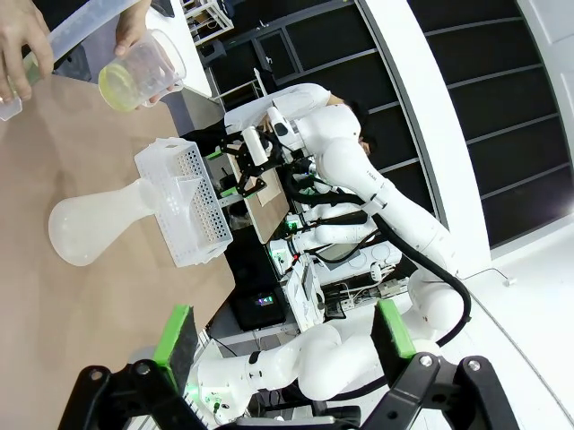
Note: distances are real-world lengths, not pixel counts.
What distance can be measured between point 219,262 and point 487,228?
4496 millimetres

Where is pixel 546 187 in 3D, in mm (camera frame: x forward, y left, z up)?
(3809, -4008, 521)

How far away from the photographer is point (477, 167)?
3954 mm

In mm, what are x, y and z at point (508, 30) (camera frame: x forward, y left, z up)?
(3399, -3326, 2855)

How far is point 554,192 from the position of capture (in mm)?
3796

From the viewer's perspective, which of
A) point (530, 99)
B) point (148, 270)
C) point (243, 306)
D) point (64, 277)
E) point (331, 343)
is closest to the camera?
point (64, 277)

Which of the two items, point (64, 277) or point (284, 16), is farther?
point (284, 16)

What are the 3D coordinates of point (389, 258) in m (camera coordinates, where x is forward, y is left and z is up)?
(2.987, -0.997, -0.354)

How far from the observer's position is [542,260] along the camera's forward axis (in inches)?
135.45

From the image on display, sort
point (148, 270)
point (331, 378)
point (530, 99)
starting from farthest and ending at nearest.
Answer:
1. point (530, 99)
2. point (331, 378)
3. point (148, 270)

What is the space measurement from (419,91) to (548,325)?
3263 millimetres

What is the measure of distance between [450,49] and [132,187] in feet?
15.59

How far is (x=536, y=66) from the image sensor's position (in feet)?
11.21

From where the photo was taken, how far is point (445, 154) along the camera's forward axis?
3.92 m

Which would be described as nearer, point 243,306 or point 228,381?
point 228,381

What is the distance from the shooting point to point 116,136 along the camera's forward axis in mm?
600

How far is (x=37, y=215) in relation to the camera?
1.171 feet

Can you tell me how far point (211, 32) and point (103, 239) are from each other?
4.64 metres

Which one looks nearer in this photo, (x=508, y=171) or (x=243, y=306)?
(x=243, y=306)

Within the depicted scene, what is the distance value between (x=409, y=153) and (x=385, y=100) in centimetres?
84.2

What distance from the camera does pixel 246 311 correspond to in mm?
2844

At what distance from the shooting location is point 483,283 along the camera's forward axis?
12.168ft

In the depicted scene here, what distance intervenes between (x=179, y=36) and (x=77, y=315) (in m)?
1.22
